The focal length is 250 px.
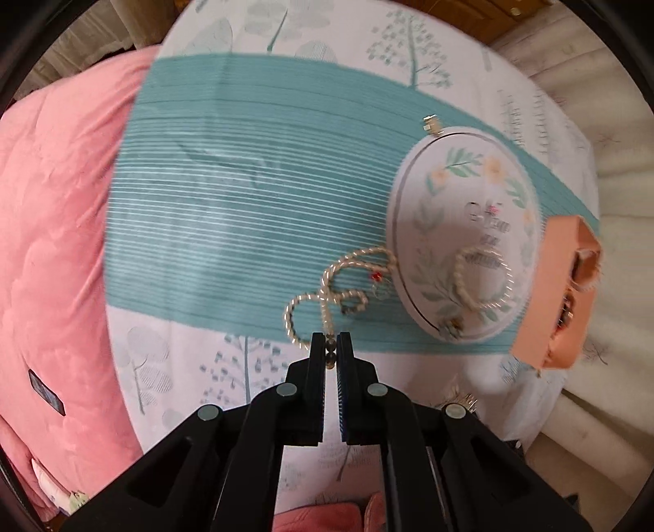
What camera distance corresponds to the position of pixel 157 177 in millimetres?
159

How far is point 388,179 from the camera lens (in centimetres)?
18.8

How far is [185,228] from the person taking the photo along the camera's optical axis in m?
0.17

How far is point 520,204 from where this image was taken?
8.40 inches

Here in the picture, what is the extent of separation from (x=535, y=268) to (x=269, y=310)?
0.911 feet

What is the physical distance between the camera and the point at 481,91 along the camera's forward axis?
18.7cm

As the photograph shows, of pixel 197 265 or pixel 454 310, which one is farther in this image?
pixel 454 310

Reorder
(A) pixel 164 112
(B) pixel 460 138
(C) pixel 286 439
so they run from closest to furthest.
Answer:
1. (C) pixel 286 439
2. (A) pixel 164 112
3. (B) pixel 460 138

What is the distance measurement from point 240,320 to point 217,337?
0.085 feet

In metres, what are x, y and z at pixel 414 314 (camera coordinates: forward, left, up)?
(0.208, -0.077, -0.032)

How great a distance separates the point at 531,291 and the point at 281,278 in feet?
0.85

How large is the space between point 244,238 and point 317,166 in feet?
0.25

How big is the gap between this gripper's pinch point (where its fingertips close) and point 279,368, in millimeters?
87

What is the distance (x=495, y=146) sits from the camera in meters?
0.20

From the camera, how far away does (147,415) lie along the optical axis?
185 millimetres

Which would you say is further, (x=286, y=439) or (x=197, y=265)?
(x=197, y=265)

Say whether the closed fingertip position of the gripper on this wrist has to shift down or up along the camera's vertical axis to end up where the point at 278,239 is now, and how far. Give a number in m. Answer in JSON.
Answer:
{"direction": "up", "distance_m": 0.063}

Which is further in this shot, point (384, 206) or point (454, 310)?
point (454, 310)

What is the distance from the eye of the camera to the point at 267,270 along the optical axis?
18.4 cm

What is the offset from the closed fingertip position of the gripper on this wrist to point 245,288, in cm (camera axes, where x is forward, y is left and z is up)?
(5.3, 6.1, 2.6)

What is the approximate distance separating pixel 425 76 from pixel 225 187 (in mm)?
221

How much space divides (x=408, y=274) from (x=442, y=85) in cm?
20.1

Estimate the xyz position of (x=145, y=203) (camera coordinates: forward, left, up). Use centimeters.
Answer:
(16.0, 14.7, 6.0)

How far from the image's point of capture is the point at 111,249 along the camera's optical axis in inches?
6.28

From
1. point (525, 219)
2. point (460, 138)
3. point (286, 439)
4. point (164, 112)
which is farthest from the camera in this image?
point (525, 219)

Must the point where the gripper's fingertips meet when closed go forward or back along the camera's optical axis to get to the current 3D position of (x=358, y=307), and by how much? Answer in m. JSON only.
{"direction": "forward", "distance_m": 0.068}

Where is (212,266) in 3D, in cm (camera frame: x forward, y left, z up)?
(17.7, 8.6, 0.8)
